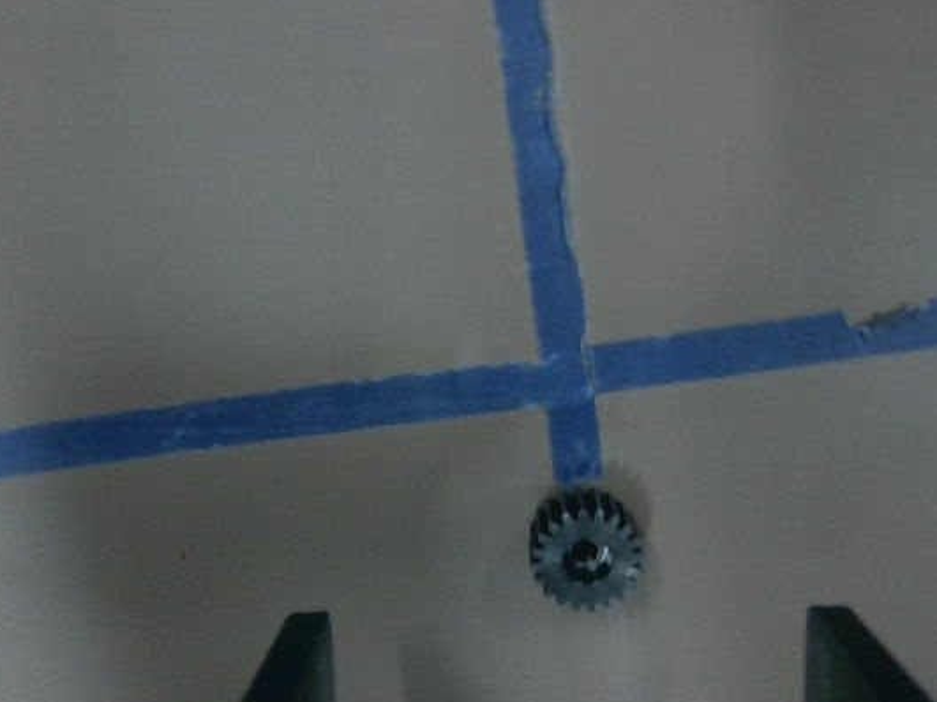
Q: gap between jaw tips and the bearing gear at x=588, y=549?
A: 0.6 in
